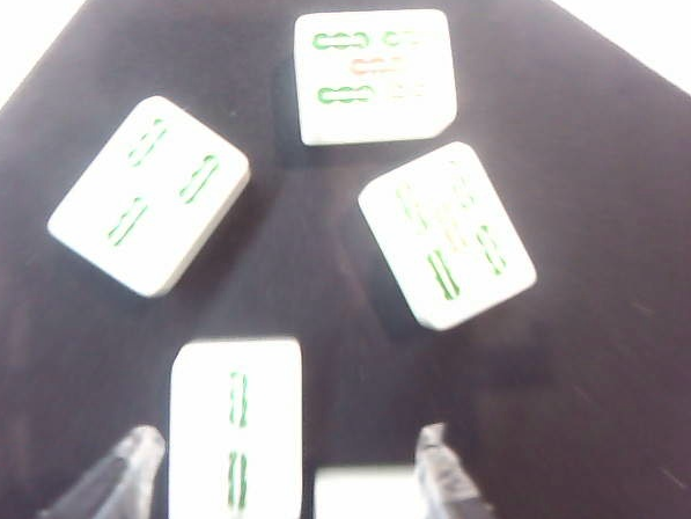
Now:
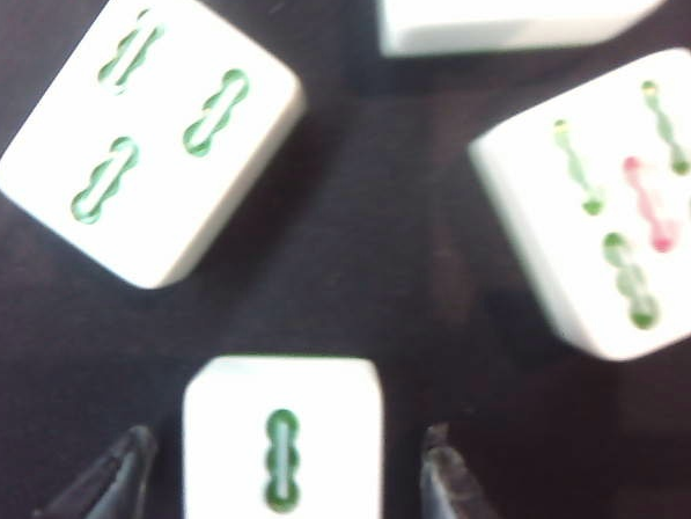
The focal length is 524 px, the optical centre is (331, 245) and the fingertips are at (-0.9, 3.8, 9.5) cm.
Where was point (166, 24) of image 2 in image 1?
[169, 128]
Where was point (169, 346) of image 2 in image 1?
[157, 341]
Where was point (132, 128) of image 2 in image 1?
[145, 189]
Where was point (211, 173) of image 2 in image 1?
[193, 217]
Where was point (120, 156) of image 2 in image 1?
[136, 210]
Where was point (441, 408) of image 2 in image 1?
[344, 375]
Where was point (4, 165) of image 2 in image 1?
[56, 215]
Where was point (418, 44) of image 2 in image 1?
[321, 138]
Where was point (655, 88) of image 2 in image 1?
[453, 164]
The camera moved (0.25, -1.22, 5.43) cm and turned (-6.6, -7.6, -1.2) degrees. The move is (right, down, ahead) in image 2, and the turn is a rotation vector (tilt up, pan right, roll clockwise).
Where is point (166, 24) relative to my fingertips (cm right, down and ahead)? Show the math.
Match in image 1: (169, 128)
Lens distortion: small
With the camera's turn undone = (169, 128) rotated by (6.6, 7.6, 1.2) degrees = (242, 65)
Shift in x = 242 - 166 = 76 px
Pixels from centre = 242 - 331 = -89 px
Depth = (focal length * move right - pixels from centre * move ahead) / shift = (524 * 0.25 - (-89) * 5.43) / 76 = (131 - (-483.27)) / 76 = 614.27 / 76 = 8.1 cm
Right of the camera = (x - centre x) * depth / focal length = (166 - 331) * 8.1 / 524 = -2.6 cm
Down from the camera = (y - centre y) * depth / focal length = (24 - 245) * 8.1 / 524 = -3.4 cm
From the fingertips = (right, down, depth) - fingertips = (-2.6, -3.4, 8.1) - (-0.9, 3.8, 9.5) = (-1.7, -7.2, -1.4) cm
Between the fingers? no
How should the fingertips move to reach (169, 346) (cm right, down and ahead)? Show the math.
Match in image 1: (157, 341)
Lens distortion: small
With the camera's turn undone = (157, 341) rotated by (6.6, 7.6, 1.2) degrees = (232, 275)
Shift in y = 275 - 346 = -71 px
Pixels from centre = 275 - 245 = 30 px
Depth = (focal length * move down - pixels from centre * move ahead) / shift = (524 * (-1.22) - 30 * 5.43) / (-71) = (-639.28 - 162.9) / (-71) = -802.18 / (-71) = 11.3 cm
Right of the camera = (x - centre x) * depth / focal length = (169 - 331) * 11.3 / 524 = -3.5 cm
Down from the camera = (y - centre y) * depth / focal length = (346 - 245) * 11.3 / 524 = 2.2 cm
From the fingertips = (right, down, depth) - fingertips = (-3.5, 2.2, 11.3) - (-0.9, 3.8, 9.5) = (-2.6, -1.6, 1.8) cm
Between the fingers? no
